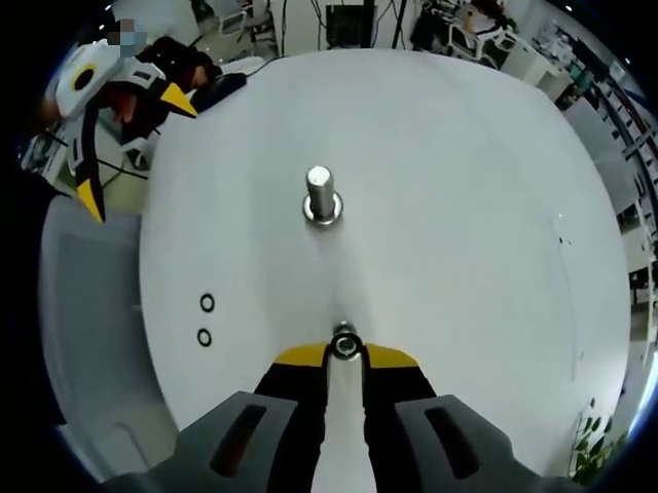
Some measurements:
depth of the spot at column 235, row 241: 0.201 metres.
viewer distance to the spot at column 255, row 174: 0.220 metres.
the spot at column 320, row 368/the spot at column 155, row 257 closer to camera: The spot at column 320, row 368.
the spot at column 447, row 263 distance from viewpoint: 0.194 metres.
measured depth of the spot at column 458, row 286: 0.188 metres.
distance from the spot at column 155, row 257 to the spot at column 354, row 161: 0.260 metres.
